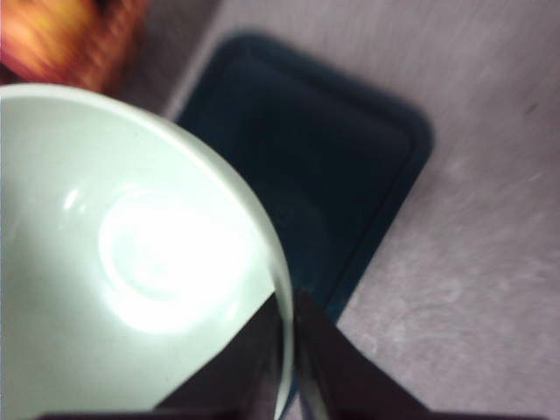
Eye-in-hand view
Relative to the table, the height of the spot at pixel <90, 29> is 1.6 in.
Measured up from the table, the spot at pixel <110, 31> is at 1.2 in.
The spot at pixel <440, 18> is 0.0 in above the table.
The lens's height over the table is 10.1 in.
